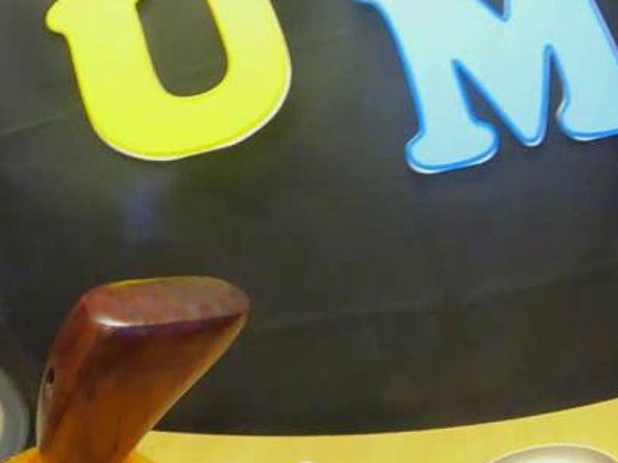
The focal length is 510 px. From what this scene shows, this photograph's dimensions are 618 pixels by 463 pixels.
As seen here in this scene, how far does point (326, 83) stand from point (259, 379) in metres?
0.45

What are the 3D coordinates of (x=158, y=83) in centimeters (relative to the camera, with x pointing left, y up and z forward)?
(18.6, 22.3, 61.1)

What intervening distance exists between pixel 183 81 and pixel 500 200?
1.462 ft

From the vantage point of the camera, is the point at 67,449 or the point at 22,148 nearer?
the point at 67,449

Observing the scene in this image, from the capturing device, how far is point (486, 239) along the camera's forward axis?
24.27 inches

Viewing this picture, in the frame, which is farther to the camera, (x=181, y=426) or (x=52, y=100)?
(x=181, y=426)

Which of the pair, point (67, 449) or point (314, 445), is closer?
point (67, 449)

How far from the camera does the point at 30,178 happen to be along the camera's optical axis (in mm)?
649

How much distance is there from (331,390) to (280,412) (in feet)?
0.28

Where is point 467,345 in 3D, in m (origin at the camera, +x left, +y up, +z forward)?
(-0.228, -0.163, 0.639)

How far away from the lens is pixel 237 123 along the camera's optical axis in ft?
2.00

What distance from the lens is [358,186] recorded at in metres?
0.62

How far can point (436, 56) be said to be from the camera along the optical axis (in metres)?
0.59

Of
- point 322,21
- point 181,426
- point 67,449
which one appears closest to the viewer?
point 67,449

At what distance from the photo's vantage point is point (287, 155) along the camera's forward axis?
2.044 ft

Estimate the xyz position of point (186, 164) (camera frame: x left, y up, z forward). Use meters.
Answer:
(0.158, 0.100, 0.633)

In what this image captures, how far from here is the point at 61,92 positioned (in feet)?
2.06

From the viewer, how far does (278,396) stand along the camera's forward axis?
67.5 centimetres

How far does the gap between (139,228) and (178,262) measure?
7.6 cm

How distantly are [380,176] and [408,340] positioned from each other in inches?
9.34

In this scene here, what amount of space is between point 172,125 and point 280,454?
1.668 ft

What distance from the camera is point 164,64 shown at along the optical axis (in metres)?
0.62

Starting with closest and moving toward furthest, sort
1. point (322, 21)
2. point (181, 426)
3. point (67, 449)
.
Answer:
point (67, 449), point (322, 21), point (181, 426)
